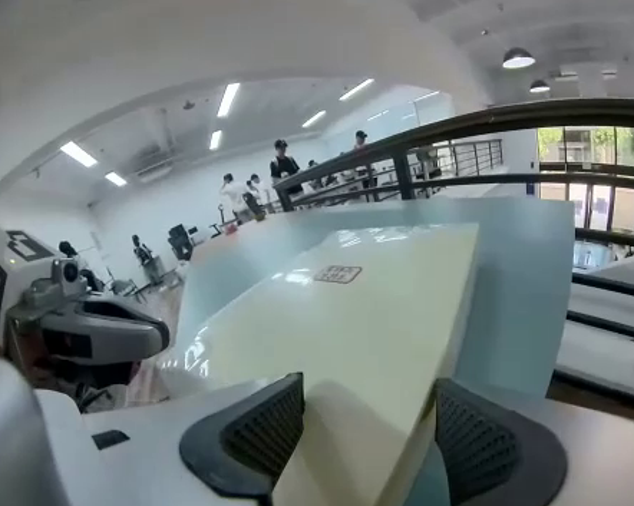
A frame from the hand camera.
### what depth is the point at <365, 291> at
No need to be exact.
0.14 m or so.

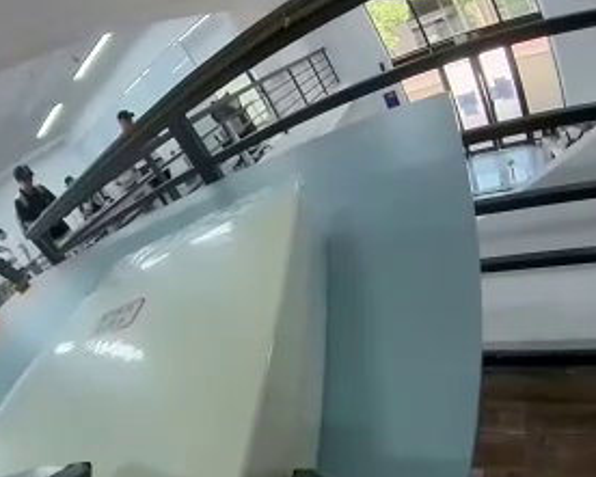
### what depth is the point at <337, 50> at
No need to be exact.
6.33 m or so.

